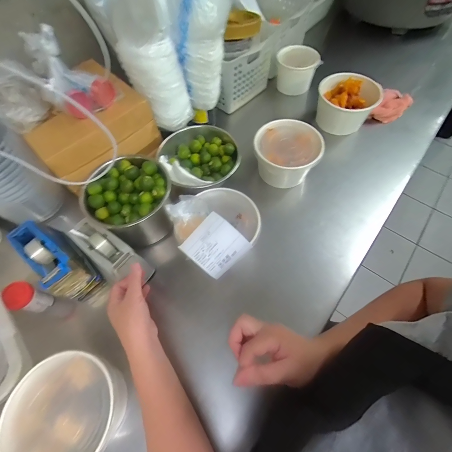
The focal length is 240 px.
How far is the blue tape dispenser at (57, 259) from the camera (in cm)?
42.7
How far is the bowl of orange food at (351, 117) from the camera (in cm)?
59.0
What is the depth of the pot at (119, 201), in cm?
46.3
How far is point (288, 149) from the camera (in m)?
0.478
